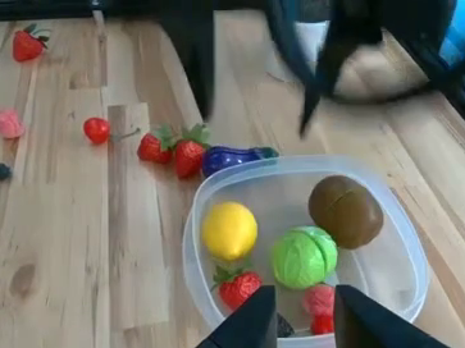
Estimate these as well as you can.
Tell me how far into the scene the yellow lemon sits, measured from the camera. (Unit: inches) Relative to the camera, the yellow lemon sits at a depth of 12.9 inches.
Judging by the image, how wide do you think the yellow lemon is? (Unit: inches) The span of the yellow lemon from edge to edge is 1.7 inches.
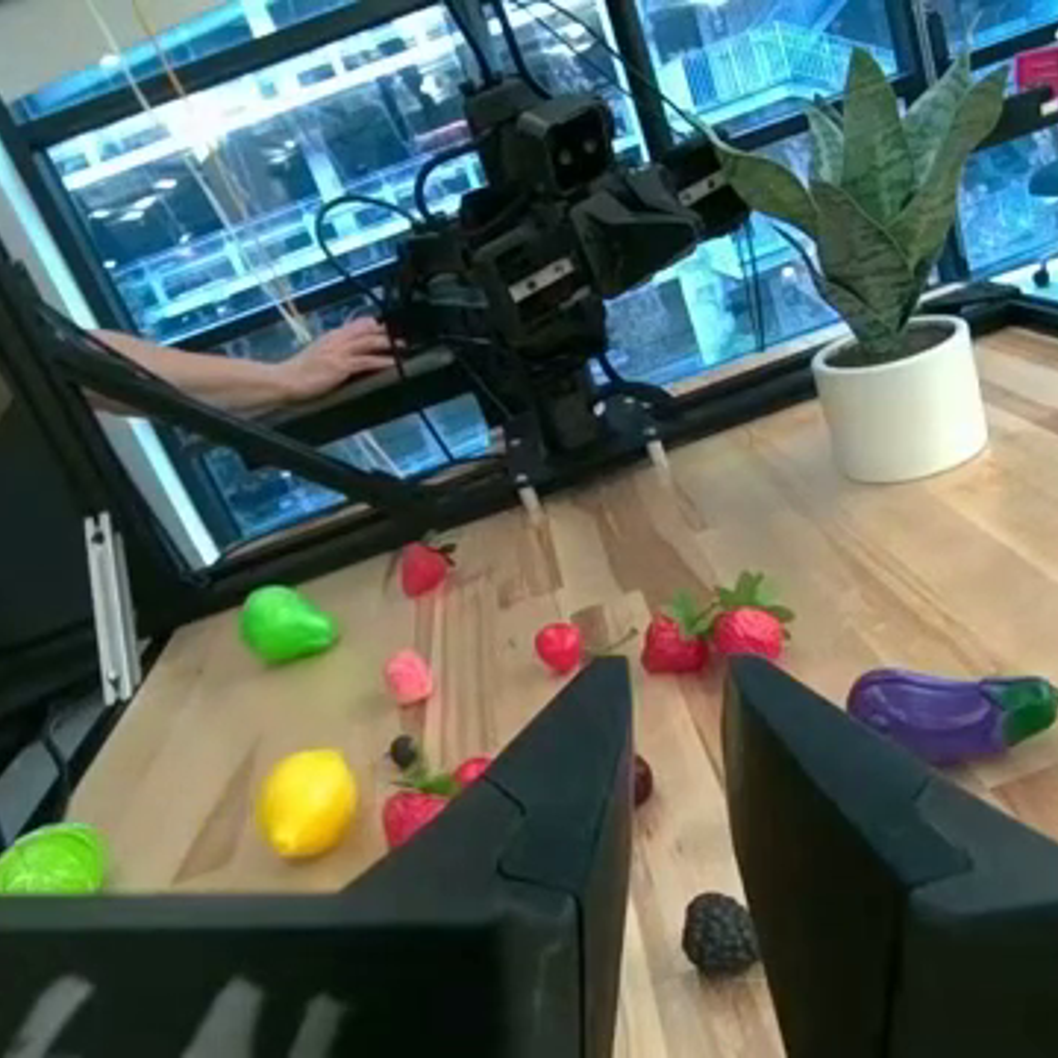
Tell me how far into the scene the lemon at pixel <307, 794> sits, measured from the camera. (Unit: inches) Relative to the camera, the lemon at pixel <307, 794> sits at a depth of 16.7 inches.
Judging by the image, how wide do you think the lemon at pixel <307, 794> is? (Unit: inches) The span of the lemon at pixel <307, 794> from edge to edge is 1.7 inches.
